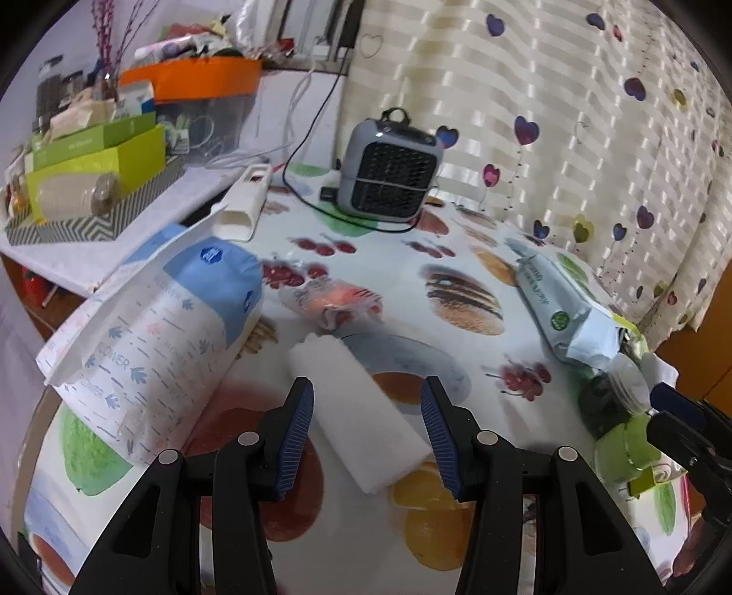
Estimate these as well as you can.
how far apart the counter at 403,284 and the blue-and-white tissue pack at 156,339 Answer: ~22.3 centimetres
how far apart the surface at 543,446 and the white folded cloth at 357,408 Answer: ~16.0 centimetres
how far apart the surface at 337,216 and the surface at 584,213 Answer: ~61.7 centimetres
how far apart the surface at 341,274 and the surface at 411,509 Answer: ~20.6 centimetres
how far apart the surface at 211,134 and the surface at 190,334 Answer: ~49.6 centimetres
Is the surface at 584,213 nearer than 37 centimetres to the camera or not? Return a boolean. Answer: False
